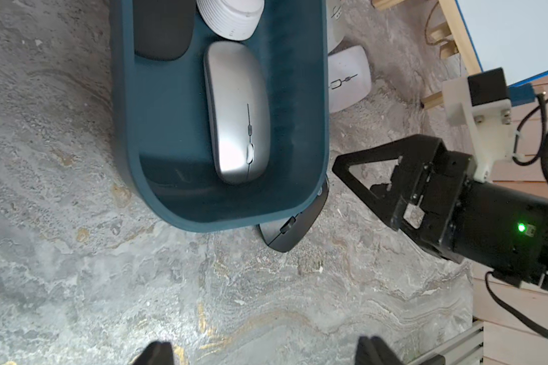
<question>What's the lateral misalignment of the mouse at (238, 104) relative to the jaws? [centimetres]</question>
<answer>left by 2.1</answer>
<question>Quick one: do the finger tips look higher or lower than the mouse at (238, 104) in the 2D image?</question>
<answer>lower</answer>
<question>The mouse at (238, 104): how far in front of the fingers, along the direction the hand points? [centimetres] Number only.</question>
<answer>19.3</answer>
